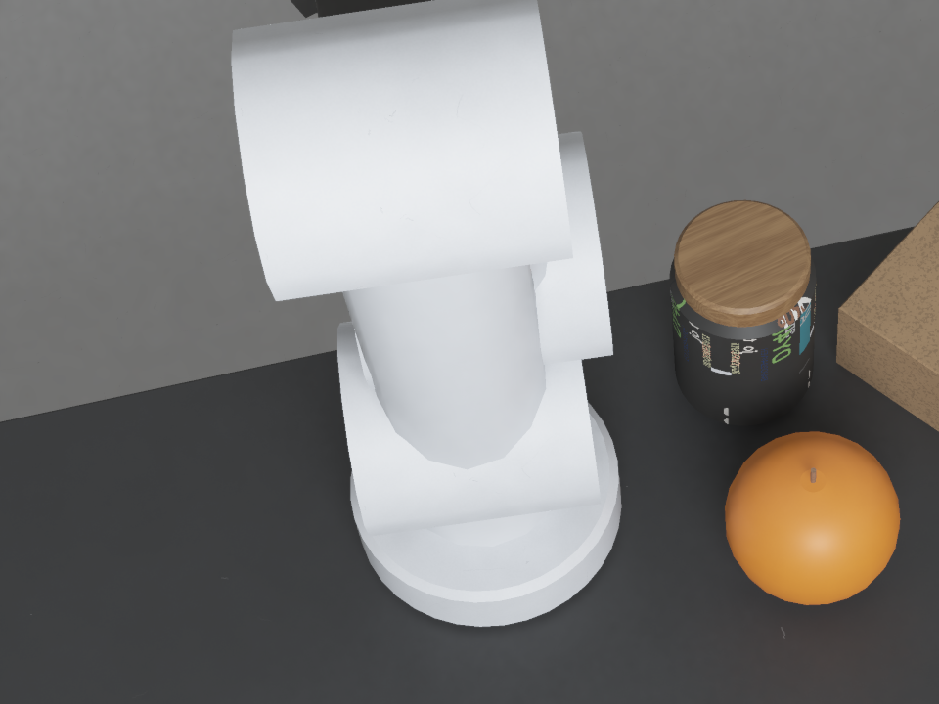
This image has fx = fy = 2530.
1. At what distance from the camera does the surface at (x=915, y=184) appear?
218 cm.
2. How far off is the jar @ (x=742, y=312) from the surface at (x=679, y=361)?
8 cm.
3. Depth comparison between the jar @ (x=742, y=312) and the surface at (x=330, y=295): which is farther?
The surface at (x=330, y=295).
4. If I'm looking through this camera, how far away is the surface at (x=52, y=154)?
229 cm.
